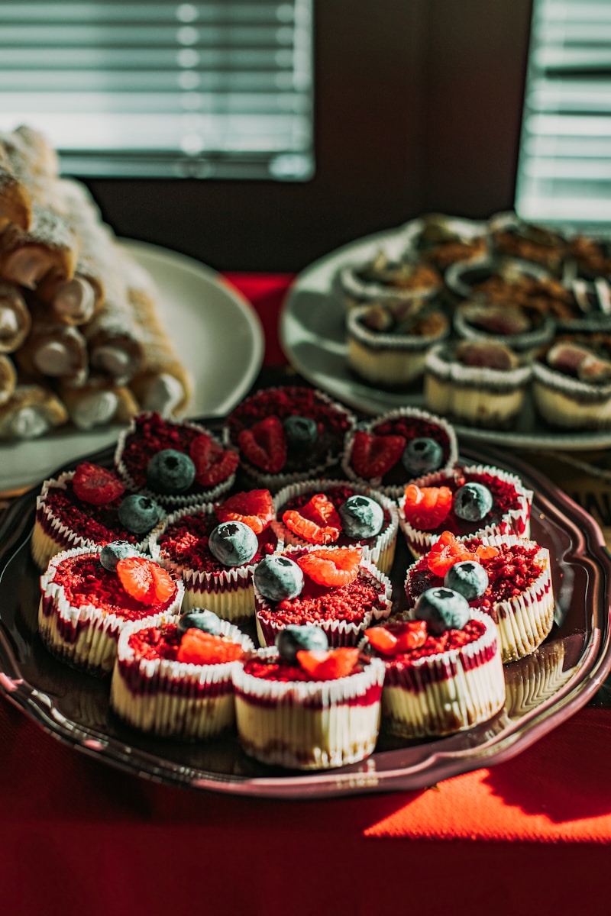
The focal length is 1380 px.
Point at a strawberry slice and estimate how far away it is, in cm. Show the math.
Pixel: (331, 565)
Edge pixels: (299, 566), (360, 562)
Apparent span = √((360 − 299)² + (566 − 562)²) = 61 px
Physical span ≈ 2.4 cm
Distance from the camera = focal length × physical span / apparent span = 1380 × 2.4 / 61 = 54.3 cm
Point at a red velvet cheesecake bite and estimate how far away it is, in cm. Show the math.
Pixel: (493, 585)
Edge pixels: (428, 551), (554, 615)
Apparent span = √((554 − 428)² + (615 − 551)²) = 141 px
Physical span ≈ 5.5 cm
Distance from the camera = focal length × physical span / apparent span = 1380 × 5.5 / 141 = 53.8 cm
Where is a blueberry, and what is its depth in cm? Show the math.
Pixel: (442, 609)
Edge pixels: (415, 604), (470, 614)
Apparent span = √((470 − 415)² + (614 − 604)²) = 56 px
Physical span ≈ 2.1 cm
Distance from the camera = focal length × physical span / apparent span = 1380 × 2.1 / 56 = 51.8 cm
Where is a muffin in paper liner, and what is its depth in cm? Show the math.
Pixel: (308, 715)
Edge pixels: (235, 715), (378, 717)
Apparent span = √((378 − 235)² + (717 − 715)²) = 143 px
Physical span ≈ 5.0 cm
Distance from the camera = focal length × physical span / apparent span = 1380 × 5.0 / 143 = 48.3 cm
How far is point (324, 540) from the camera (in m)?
0.58
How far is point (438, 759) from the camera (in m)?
0.48
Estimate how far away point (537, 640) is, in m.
0.54
